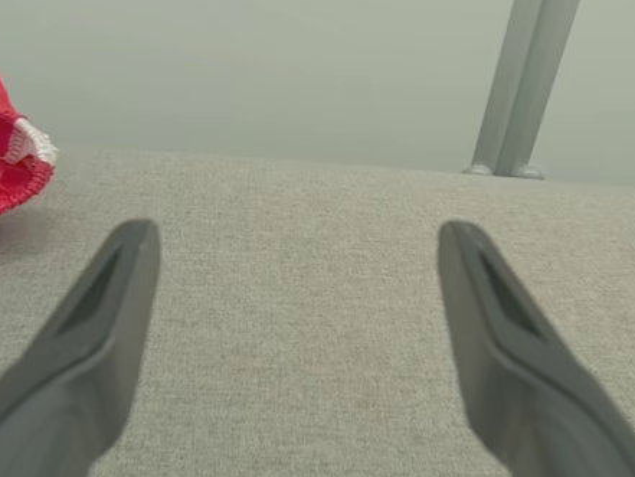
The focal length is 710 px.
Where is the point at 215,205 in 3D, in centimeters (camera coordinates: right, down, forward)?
(-5.8, -2.0, 40.4)

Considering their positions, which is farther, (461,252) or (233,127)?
(233,127)

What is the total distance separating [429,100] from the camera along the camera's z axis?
2.558 ft

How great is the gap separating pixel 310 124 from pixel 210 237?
1.420ft

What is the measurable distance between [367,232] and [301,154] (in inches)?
16.27

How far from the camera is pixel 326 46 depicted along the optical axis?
73.6cm

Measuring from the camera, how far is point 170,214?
1.271ft

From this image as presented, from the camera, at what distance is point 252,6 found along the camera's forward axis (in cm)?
70.5

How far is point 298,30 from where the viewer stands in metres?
0.723

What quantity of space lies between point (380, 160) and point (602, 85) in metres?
0.260

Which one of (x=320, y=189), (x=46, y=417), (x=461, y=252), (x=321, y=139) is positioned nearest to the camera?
(x=46, y=417)

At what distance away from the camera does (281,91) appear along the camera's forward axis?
757 mm

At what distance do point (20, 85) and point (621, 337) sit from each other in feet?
2.068

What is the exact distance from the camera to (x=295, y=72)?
0.746m

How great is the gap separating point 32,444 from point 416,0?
715 mm

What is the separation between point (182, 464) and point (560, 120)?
69.3 centimetres

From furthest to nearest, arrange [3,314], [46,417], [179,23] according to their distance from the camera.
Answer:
[179,23]
[3,314]
[46,417]

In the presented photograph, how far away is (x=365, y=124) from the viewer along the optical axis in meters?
0.787

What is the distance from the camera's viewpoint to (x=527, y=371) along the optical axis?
8.0cm

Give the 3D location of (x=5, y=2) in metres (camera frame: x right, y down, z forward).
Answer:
(-0.312, -0.238, 0.678)

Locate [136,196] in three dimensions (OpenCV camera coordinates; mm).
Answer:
(-104, -25, 402)

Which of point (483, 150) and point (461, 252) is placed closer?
point (461, 252)

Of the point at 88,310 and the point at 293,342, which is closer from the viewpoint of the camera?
the point at 88,310
